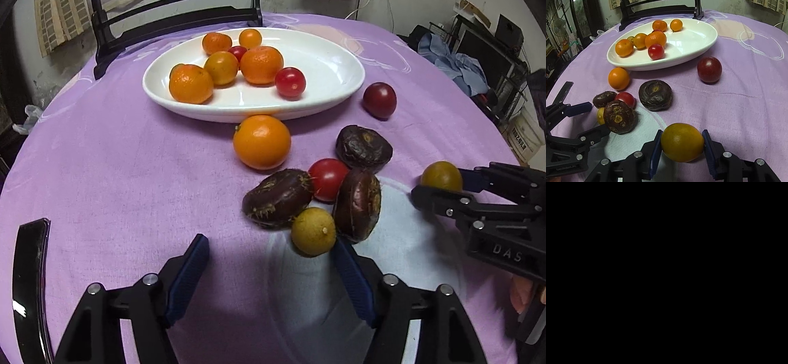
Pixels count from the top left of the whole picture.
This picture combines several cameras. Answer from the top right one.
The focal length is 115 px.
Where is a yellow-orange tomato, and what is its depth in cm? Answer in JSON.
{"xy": [682, 142], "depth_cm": 9.2}
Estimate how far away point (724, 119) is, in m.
0.136
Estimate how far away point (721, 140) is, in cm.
12.2
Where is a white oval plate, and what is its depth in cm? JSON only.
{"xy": [697, 36], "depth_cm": 25.0}
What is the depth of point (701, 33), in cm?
25.0
